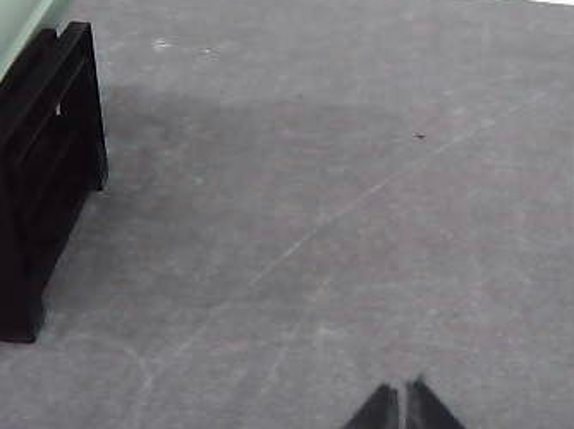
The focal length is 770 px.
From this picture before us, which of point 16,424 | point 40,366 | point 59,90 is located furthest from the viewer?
point 59,90

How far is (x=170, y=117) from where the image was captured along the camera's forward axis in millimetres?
452

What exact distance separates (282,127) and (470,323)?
18.4 cm

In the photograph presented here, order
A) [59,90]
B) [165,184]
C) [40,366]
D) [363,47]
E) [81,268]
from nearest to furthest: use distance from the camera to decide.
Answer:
1. [40,366]
2. [59,90]
3. [81,268]
4. [165,184]
5. [363,47]

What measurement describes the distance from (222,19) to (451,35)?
6.78 inches

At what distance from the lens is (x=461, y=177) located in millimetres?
410

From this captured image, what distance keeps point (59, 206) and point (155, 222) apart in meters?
0.044

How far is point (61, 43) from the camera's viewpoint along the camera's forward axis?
1.057ft

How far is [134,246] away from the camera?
349mm

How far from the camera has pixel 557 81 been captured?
52.7 centimetres

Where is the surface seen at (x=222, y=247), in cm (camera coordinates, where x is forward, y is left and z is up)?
(34.9, 2.8, -1.5)

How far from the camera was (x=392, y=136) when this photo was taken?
0.447m

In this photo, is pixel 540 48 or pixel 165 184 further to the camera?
pixel 540 48

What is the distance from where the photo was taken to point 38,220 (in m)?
0.308

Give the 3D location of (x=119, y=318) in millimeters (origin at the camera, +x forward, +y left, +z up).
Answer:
(310, 63, -40)

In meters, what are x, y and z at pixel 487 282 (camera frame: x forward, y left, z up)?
(0.334, -0.088, -0.030)

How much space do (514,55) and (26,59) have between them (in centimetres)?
37.8

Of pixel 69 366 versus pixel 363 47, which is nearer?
pixel 69 366

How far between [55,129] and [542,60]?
37.5 cm

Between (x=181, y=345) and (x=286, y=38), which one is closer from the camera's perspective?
(x=181, y=345)

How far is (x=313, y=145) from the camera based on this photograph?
432 mm

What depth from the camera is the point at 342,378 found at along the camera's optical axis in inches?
11.18

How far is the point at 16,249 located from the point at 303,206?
0.141 m
